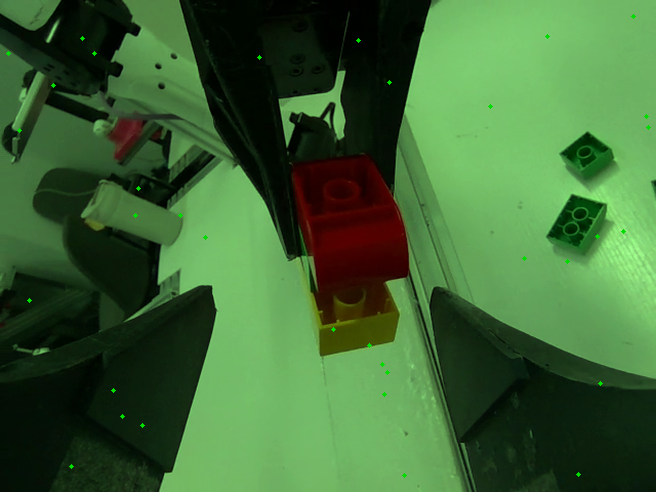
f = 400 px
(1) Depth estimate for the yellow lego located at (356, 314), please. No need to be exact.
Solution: 15 cm
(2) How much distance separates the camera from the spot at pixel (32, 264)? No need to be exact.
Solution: 247 cm
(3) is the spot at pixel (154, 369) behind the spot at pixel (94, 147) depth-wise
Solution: no
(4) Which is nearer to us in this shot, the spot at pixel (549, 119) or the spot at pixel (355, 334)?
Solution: the spot at pixel (355, 334)
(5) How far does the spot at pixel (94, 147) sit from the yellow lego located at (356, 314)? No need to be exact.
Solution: 287 cm
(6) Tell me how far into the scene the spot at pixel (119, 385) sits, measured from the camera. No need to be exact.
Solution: 8 cm
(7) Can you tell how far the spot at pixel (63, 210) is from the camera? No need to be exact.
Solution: 249 cm
